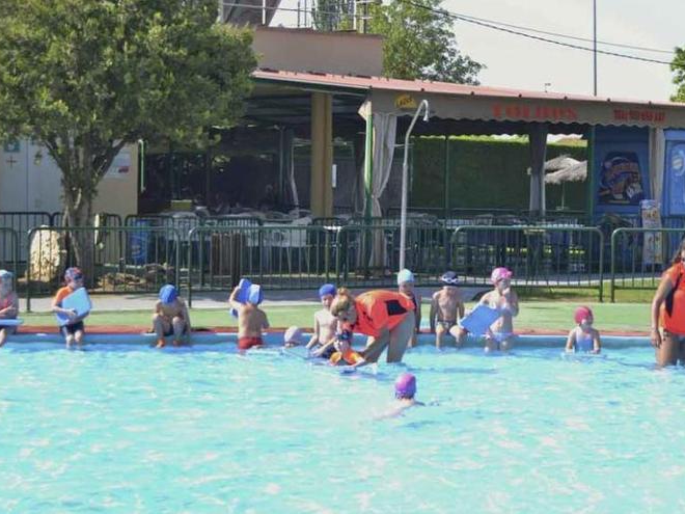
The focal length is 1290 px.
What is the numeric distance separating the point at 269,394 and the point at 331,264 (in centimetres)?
905

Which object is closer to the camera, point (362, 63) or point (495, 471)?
point (495, 471)

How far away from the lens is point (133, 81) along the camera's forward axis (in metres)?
19.7

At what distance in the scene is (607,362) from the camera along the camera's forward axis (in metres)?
15.2

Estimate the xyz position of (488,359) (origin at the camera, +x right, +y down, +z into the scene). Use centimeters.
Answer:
(174, 123, 1542)

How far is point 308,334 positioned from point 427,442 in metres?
4.96

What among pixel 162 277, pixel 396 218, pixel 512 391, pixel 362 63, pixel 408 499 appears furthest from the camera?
pixel 362 63

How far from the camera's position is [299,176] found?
35.2 meters

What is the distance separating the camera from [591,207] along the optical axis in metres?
25.9

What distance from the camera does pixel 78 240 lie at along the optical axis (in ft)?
66.1

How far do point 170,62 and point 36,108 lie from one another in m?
2.16

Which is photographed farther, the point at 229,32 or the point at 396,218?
the point at 396,218

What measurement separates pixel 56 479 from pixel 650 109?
18542mm

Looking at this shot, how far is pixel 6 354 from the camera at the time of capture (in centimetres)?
1526

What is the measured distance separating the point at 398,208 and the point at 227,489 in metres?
21.8

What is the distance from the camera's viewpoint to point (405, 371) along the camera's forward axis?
14451 millimetres

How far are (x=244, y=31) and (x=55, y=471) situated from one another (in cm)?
1240

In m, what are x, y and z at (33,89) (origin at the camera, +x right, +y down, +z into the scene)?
(-4.67, -2.53, 19.68)

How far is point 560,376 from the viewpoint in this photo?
573 inches

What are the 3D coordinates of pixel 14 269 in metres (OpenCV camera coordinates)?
(-4.45, 0.17, 17.62)

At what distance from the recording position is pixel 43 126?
776 inches

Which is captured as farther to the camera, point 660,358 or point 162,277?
point 162,277

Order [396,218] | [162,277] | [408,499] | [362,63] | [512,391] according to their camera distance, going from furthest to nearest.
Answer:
[362,63], [396,218], [162,277], [512,391], [408,499]
